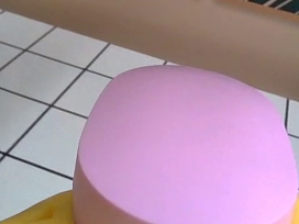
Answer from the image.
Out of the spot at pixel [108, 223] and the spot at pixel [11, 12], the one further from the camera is the spot at pixel [11, 12].
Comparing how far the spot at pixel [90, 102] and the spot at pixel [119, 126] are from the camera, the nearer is the spot at pixel [119, 126].
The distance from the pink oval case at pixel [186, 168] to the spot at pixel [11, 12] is 0.75 m.
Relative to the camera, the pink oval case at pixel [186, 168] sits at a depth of 0.07 m.
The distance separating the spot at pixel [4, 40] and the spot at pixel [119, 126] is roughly 0.65 m.
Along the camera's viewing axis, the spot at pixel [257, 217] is 0.06 m out.
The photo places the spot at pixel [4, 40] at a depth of 0.68 m.
